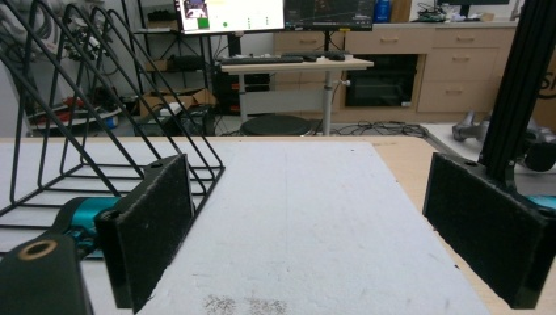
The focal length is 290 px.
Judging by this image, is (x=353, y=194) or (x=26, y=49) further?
(x=353, y=194)

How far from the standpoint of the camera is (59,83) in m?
2.542

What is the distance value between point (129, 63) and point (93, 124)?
2.647 feet

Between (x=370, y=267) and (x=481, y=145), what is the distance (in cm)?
225.6

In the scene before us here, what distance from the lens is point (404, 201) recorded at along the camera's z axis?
284 millimetres

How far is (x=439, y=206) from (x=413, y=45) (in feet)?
8.748

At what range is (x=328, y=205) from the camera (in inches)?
11.02

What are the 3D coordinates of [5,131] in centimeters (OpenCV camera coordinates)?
(-176.8, -16.1, 184.0)

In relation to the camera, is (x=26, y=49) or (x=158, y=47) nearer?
(x=26, y=49)

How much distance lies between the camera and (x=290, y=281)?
0.195 metres

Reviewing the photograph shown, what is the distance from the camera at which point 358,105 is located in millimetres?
2644

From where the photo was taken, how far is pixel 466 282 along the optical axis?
0.191m

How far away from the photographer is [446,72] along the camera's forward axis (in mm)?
2441

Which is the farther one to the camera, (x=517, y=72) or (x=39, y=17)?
(x=39, y=17)

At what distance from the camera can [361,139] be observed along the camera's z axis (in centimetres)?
50.0

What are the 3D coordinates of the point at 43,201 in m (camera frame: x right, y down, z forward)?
(-0.243, 0.046, 0.293)

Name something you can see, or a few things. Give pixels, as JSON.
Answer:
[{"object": "wire rack", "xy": [99, 124]}]

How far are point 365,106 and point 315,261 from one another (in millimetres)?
2597
